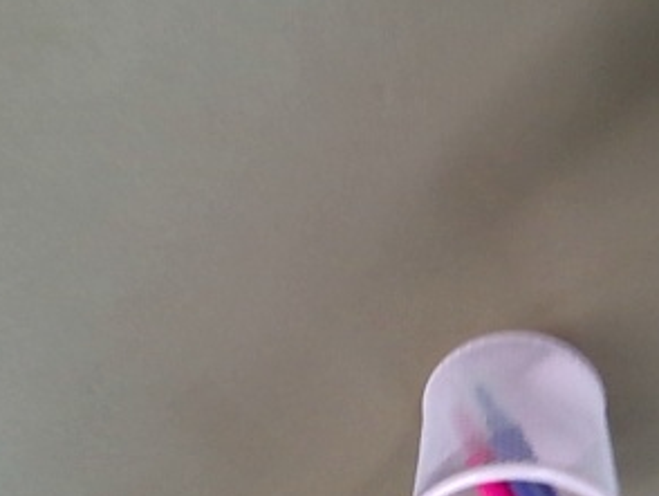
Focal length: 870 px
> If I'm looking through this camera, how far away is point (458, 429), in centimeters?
31.3cm.
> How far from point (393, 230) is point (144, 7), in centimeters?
12.5cm.
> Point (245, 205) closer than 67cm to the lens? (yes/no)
Yes.
